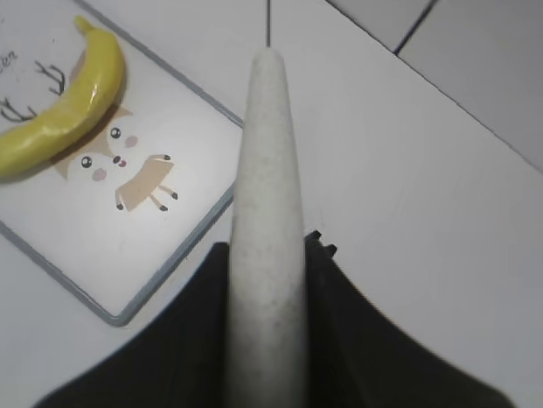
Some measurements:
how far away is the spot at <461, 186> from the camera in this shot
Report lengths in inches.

17.6 inches

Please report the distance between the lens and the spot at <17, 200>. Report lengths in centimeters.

38.9 centimeters

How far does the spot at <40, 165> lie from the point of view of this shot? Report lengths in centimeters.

39.7 centimeters

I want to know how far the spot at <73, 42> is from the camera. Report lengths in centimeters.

42.6 centimeters

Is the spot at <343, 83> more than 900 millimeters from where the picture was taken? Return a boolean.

false

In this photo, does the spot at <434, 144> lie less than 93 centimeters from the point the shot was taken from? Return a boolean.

true

